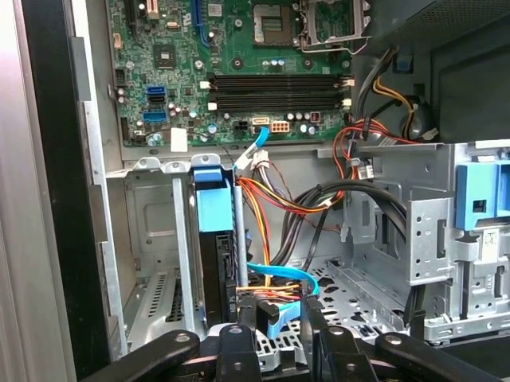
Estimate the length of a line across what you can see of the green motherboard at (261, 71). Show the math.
Physical size ~ 24.6 cm
Edge pixels: (115, 73), (349, 70)
Apparent size = sqrt((349 - 115)**2 + (73 - 70)**2) = 234 px
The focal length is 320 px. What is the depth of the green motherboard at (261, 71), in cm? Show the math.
Distance = focal length * physical size / apparent size = 320 * 24.6 / 234 = 33.6 cm
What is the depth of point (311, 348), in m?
0.11
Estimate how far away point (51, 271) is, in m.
0.34
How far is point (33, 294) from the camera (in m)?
0.34
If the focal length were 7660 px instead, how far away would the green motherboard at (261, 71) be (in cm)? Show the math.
Distance = focal length * physical size / apparent size = 7660 * 24.6 / 234 = 805.3 cm
